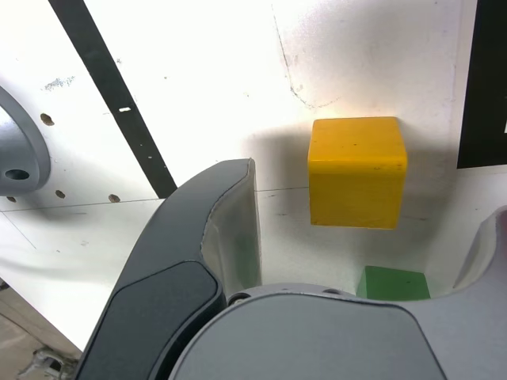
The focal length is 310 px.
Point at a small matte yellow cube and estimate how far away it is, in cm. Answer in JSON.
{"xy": [356, 154], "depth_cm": 13.2}
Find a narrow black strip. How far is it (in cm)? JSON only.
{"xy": [73, 13], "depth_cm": 15.8}
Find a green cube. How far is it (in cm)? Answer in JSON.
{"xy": [381, 284], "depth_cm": 21.1}
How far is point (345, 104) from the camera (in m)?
0.15
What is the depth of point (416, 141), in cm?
15.9
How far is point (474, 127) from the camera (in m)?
0.15
